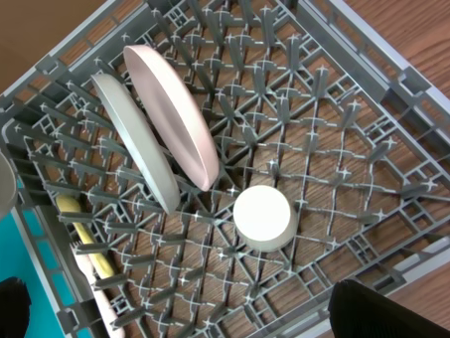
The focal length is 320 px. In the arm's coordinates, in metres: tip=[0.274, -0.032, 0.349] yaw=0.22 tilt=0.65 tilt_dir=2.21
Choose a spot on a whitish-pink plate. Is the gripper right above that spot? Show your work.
Whitish-pink plate: at (187, 119)
Spot straight below the gripper: (253, 246)
Error right in the image ≈ -0.046 m
Error up in the image ≈ 0.115 m
Image right, in the arm's axes = (cos(yaw), sin(yaw)) = (cos(0.22), sin(0.22)) = (0.976, 0.218)
Image up, in the arm's axes = (-sin(yaw), cos(yaw)) = (-0.218, 0.976)
Move = error right × image right + error up × image up = -0.046 × (0.976, 0.218) + 0.115 × (-0.218, 0.976) = (-0.070, 0.102) m
Goal = tip + move = (0.274, -0.032) + (-0.070, 0.102) = (0.204, 0.070) m
Length of the move = √((-0.070)² + 0.102²) = 0.124 m
Lined up (within 0.02 m)? 0.124 ≥ 0.02, so no
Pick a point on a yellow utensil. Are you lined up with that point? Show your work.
Yellow utensil: at (68, 204)
Spot straight below the gripper: (253, 246)
Error right in the image ≈ -0.284 m
Error up in the image ≈ 0.055 m
Image right, in the arm's axes = (cos(yaw), sin(yaw)) = (cos(0.22), sin(0.22)) = (0.976, 0.218)
Image up, in the arm's axes = (-sin(yaw), cos(yaw)) = (-0.218, 0.976)
Move = error right × image right + error up × image up = -0.284 × (0.976, 0.218) + 0.055 × (-0.218, 0.976) = (-0.289, -0.008) m
Goal = tip + move = (0.274, -0.032) + (-0.289, -0.008) = (-0.015, -0.040) m
Length of the move = √((-0.289)² + (-0.008)²) = 0.289 m
Lined up (within 0.02 m)? 0.289 ≥ 0.02, so no
